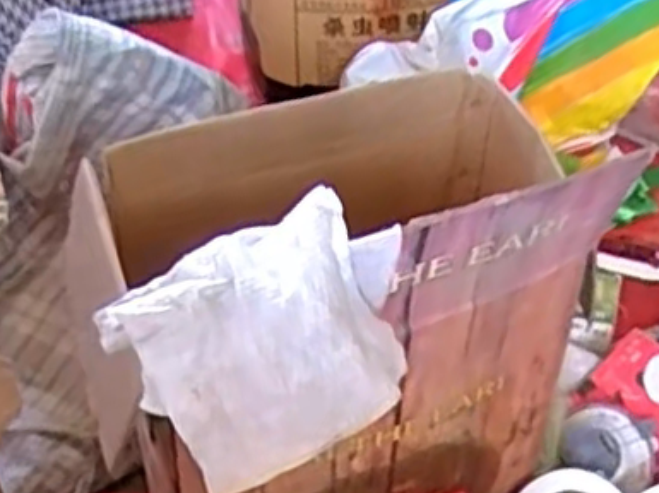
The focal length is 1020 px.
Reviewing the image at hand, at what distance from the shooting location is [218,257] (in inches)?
20.74

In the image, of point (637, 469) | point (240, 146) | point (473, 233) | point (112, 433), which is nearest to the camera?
point (473, 233)

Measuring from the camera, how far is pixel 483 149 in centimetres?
85.6

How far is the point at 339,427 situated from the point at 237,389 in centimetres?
5.4

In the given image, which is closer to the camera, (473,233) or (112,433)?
(473,233)

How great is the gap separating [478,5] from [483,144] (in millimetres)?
436

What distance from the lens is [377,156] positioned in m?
0.859

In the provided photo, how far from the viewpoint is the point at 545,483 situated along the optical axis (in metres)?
0.877

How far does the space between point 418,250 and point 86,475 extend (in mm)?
517

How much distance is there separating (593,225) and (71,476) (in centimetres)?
55.6

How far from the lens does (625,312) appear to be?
43.48 inches

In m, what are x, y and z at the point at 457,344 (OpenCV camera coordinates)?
(0.084, 0.064, 0.672)

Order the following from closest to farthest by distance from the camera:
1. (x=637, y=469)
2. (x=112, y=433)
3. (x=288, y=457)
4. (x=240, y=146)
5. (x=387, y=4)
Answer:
(x=288, y=457)
(x=112, y=433)
(x=240, y=146)
(x=637, y=469)
(x=387, y=4)

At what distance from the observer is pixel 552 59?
125.8 cm

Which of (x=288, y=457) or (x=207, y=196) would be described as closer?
(x=288, y=457)

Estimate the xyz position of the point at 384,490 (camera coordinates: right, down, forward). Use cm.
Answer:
(4.1, 18.0, 76.6)

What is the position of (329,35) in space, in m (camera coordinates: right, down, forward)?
(0.000, -0.269, 1.276)

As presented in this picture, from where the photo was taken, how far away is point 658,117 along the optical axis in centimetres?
123.3

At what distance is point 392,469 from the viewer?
2.453 feet

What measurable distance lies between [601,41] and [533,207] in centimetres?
72.7

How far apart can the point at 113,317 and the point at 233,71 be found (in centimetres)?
103.6

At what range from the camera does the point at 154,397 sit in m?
0.517

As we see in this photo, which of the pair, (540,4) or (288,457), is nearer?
(288,457)
